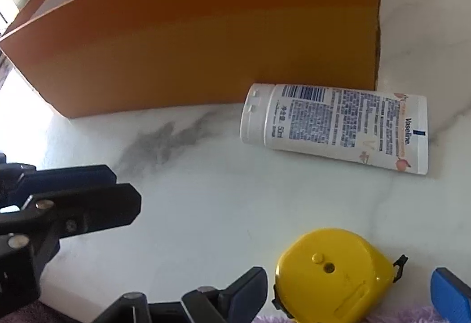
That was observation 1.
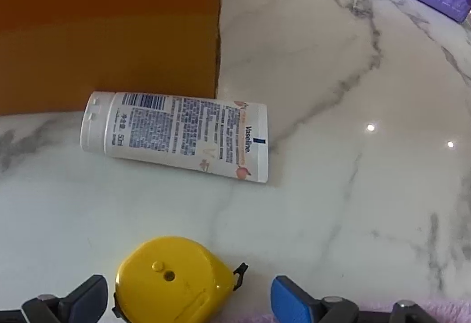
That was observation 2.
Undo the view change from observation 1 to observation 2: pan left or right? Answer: left
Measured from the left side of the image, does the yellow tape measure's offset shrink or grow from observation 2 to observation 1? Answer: grow
